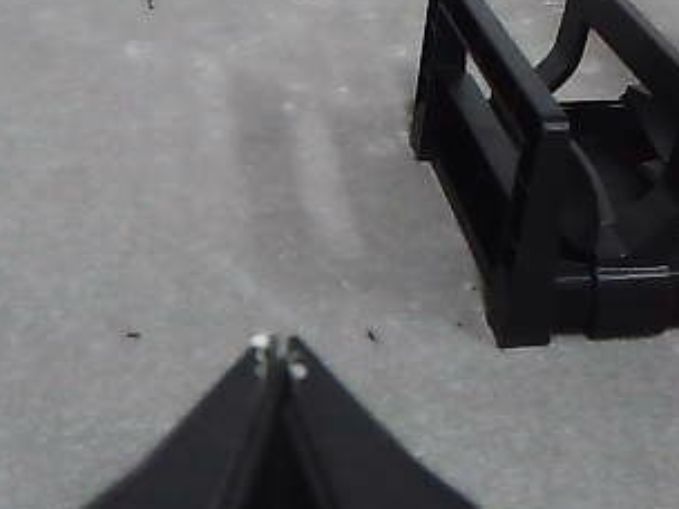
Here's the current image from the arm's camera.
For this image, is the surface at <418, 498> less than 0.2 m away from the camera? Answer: yes
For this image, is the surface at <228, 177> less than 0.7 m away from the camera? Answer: yes
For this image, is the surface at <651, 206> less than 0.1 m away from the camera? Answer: no
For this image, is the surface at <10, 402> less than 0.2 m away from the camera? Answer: no
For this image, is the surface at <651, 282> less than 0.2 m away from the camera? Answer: no
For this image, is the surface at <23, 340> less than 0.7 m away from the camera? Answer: yes
